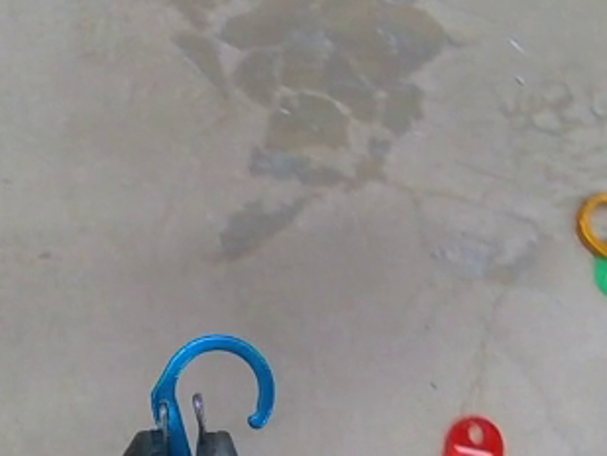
Depth of the point at (531,225) minus depth of the point at (79,61)? Report lengths in inches. A rough figure will do. Answer: 2
Camera-to-point at (185,405) range? Report lengths in inches. A rough figure will do. Answer: 9
What's the camera depth reading for the point at (525,46)? Report lengths in inches. A rough figure will do. Answer: 12
the depth at the point at (291,189)? Report lengths in inches. A rough figure will do. Answer: 10
What's the z-distance of the point at (568,48) from the camera? Report lengths in inches. A rough figure will do. Answer: 12
Could you estimate how far the point at (503,370) is from the camera? Report lengths in inches. A rough figure will do. Answer: 11
